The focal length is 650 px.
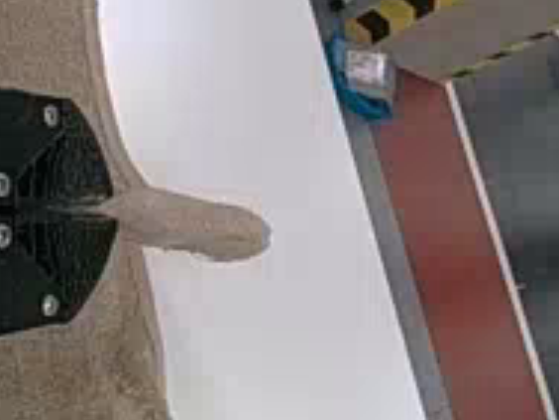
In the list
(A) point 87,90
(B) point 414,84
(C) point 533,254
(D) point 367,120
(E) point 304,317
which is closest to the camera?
(A) point 87,90

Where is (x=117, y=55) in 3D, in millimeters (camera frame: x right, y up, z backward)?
(-86, 83, -352)

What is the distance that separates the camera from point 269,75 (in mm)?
454

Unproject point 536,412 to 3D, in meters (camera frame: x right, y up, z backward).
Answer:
(1.083, -0.852, -2.638)

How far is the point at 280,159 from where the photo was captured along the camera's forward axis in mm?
433

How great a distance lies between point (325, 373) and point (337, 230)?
0.344 ft

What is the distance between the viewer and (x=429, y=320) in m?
2.195

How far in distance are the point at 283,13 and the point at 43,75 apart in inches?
9.04

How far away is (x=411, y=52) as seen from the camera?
2571 millimetres

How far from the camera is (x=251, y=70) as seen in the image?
441 mm

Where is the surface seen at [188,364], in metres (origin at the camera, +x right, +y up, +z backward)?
(-0.044, -0.076, -0.321)

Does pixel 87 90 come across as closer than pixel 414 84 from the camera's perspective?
Yes

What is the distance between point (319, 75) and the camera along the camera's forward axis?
0.505m

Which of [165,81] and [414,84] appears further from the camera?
[414,84]

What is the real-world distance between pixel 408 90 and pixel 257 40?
234.6 centimetres

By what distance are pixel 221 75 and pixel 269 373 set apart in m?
0.187

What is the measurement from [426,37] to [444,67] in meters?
0.349

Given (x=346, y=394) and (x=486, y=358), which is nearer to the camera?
(x=346, y=394)

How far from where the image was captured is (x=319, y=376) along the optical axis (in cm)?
38.9

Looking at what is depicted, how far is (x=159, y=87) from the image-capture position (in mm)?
369

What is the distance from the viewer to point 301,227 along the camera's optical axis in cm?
42.5

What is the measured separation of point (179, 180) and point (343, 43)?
6.343 feet

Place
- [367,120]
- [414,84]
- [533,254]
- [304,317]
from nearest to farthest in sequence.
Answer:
[304,317]
[367,120]
[414,84]
[533,254]
